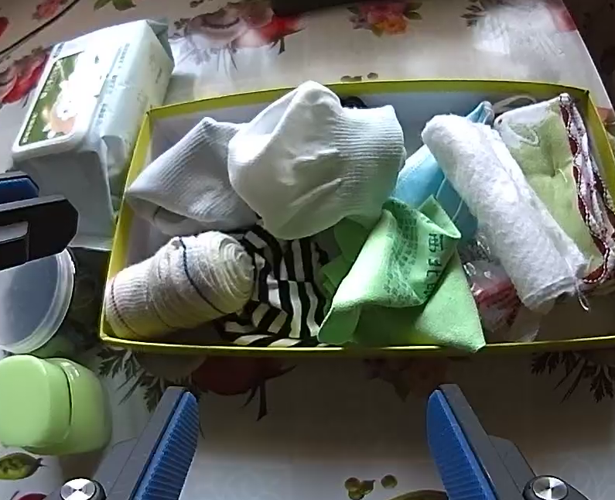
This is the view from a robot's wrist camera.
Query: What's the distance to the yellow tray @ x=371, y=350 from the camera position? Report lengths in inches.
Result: About 8.2 inches from the camera.
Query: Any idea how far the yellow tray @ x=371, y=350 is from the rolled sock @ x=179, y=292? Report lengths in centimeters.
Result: They're about 9.3 centimeters apart.
